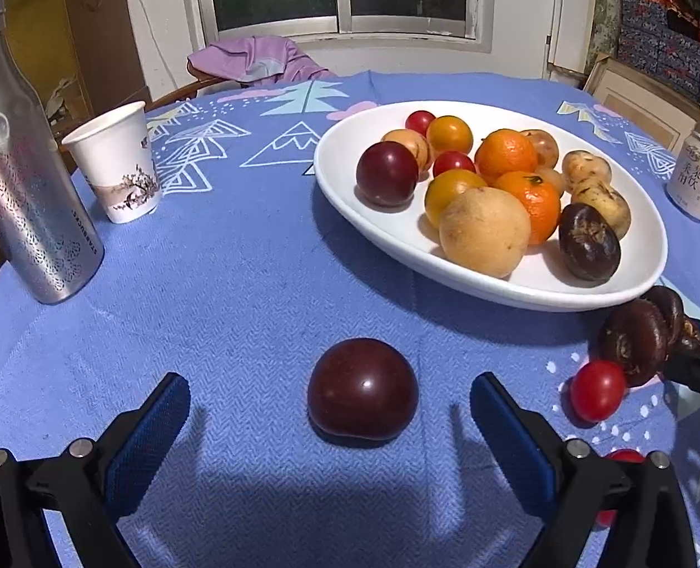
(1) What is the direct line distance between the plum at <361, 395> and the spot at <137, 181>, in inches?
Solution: Roughly 9.0 inches
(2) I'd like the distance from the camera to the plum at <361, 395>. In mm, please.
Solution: Roughly 105 millimeters
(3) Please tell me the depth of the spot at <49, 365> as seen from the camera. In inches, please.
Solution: Roughly 5.4 inches
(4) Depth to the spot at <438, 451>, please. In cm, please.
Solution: Roughly 12.0 centimeters
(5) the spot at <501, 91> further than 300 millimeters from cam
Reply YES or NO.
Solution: YES
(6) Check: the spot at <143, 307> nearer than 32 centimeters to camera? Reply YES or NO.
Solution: YES
